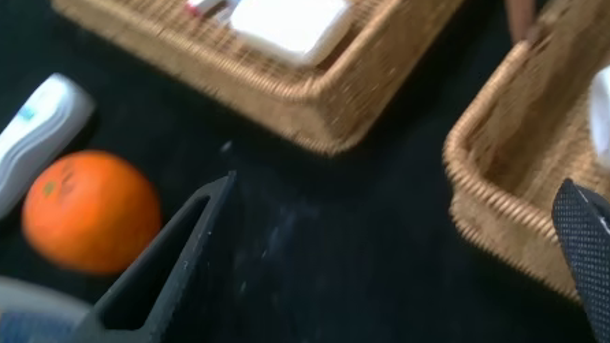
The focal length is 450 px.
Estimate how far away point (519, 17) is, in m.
0.222
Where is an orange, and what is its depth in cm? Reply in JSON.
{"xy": [92, 208], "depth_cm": 26.1}
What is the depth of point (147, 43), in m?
0.353
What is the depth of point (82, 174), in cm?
26.5
